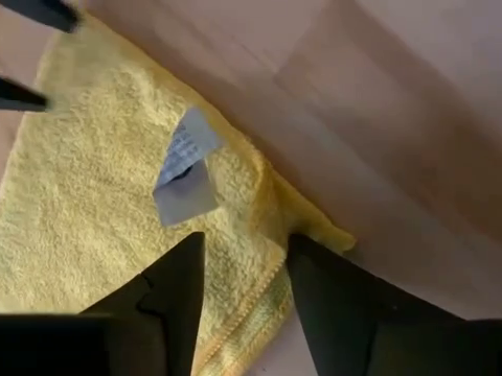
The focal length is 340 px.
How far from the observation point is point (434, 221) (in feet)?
0.28

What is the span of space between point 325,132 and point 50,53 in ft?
0.42

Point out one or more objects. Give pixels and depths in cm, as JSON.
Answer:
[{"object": "grey label", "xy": [184, 171], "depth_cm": 11.9}]

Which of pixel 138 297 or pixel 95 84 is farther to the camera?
pixel 95 84

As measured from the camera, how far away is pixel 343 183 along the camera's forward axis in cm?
9.4

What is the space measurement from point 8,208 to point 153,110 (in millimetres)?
108

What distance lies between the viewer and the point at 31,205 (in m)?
0.16

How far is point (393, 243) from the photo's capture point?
9.0 centimetres

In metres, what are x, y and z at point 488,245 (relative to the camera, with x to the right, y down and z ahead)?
(0.054, 0.013, 0.081)

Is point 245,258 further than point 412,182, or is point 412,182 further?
point 245,258

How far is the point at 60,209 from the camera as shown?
0.15 metres

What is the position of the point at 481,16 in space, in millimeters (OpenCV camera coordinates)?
(50, -37, 78)

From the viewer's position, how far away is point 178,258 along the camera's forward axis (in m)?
0.08

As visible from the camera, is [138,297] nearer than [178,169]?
Yes

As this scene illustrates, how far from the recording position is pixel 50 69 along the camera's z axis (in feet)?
0.47

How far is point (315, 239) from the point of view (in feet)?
0.33

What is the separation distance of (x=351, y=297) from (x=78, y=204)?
122 mm

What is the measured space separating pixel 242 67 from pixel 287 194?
0.135 ft
